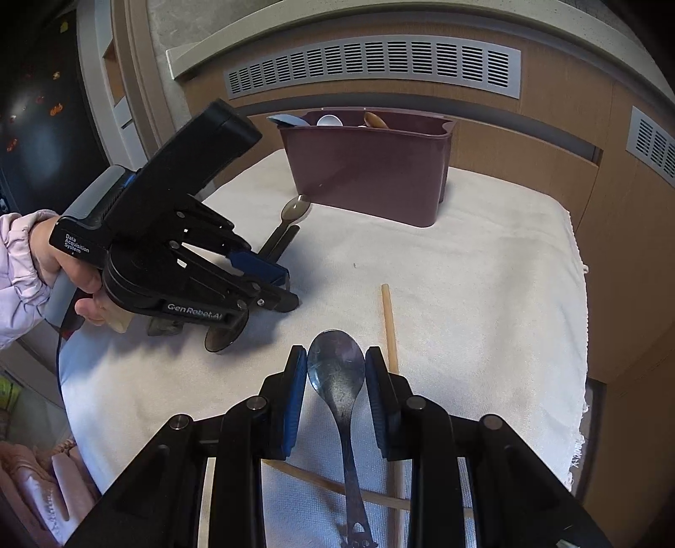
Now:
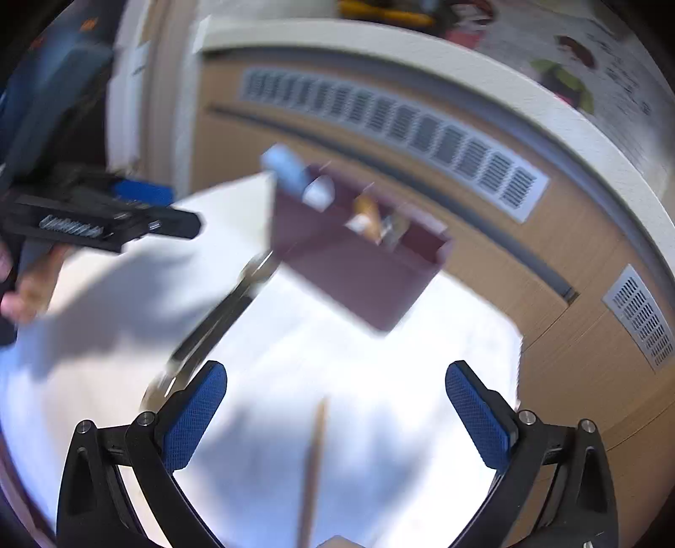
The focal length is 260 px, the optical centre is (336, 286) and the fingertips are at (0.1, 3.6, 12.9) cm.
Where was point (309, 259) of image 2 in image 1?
[338, 191]
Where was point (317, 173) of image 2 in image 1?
[320, 112]
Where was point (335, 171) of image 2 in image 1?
[334, 109]
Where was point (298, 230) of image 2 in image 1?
[320, 168]
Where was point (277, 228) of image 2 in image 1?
[300, 169]
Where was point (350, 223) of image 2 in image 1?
[362, 126]
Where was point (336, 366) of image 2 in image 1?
[388, 261]
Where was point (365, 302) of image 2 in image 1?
[399, 199]
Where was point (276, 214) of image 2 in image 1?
[295, 156]
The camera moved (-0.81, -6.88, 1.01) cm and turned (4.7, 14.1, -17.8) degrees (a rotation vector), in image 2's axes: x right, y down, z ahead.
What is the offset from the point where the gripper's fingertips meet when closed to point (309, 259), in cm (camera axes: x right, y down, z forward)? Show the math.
In image 1: (338, 191)
Lens distortion: too large to triangulate
Depth ≈ 26.1 cm
Right of the camera = (x - centre x) * depth / focal length = (309 - 336) * 26.1 / 260 = -2.7 cm
Down from the camera = (y - centre y) * depth / focal length = (259 - 286) * 26.1 / 260 = -2.7 cm
Offset = (right, down, depth) - fingertips = (-2.7, -2.7, 26.1) - (0.1, 3.6, 12.9) = (-2.8, -6.3, 13.2) cm
Between the fingers? no
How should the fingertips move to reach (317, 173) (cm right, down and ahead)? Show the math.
In image 1: (320, 112)
Lens distortion: too large to triangulate
Depth ≈ 28.2 cm
Right of the camera ≈ -2.2 cm
Down from the camera ≈ -13.2 cm
Offset = (right, down, depth) - fingertips = (-2.2, -13.2, 28.2) - (0.1, 3.6, 12.9) = (-2.3, -16.8, 15.3) cm
Between the fingers? no
